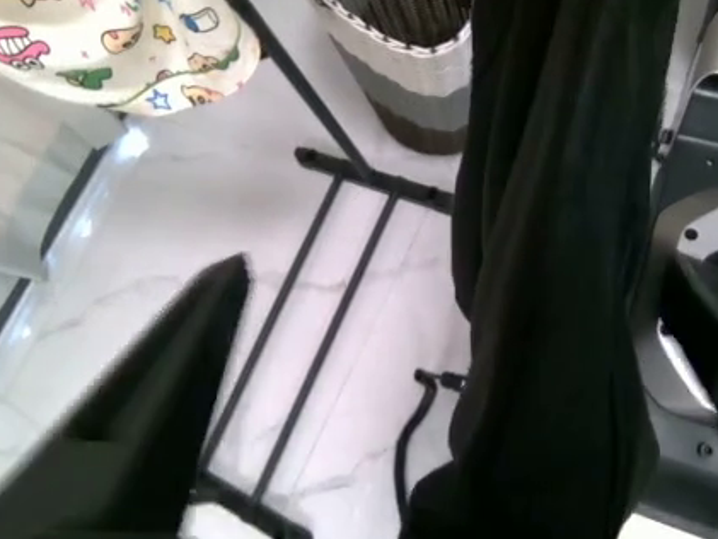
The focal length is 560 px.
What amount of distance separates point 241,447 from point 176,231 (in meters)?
0.554

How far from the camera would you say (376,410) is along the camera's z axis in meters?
1.070

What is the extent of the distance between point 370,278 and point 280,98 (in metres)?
0.552

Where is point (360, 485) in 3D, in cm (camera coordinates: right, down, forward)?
(0.6, 40.8, 103.4)

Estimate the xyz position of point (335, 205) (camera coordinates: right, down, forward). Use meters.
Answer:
(-0.048, -0.140, 1.245)

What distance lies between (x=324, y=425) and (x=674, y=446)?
85.9 cm

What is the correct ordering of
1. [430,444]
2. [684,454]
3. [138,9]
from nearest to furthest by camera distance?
1. [684,454]
2. [138,9]
3. [430,444]

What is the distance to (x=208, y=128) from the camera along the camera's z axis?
1458 mm

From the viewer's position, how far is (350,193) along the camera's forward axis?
123.9 cm

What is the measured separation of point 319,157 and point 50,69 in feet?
2.364

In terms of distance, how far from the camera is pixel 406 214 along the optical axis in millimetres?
1176

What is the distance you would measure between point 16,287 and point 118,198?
1.086 feet

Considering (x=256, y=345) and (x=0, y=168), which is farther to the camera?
(x=0, y=168)

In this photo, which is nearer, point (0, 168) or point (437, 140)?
point (437, 140)

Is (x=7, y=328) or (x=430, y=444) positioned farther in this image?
(x=7, y=328)

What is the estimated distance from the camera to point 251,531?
42.48 inches

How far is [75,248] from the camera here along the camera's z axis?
1.486 metres

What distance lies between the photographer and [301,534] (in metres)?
1.030

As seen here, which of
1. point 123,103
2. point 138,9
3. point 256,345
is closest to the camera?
point 138,9

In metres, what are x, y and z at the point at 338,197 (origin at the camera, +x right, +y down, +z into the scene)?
(-0.041, -0.159, 1.247)

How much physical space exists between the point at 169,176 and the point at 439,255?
74.5 cm

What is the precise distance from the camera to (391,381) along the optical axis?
1.078 meters

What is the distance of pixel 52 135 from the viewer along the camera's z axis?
1456 millimetres
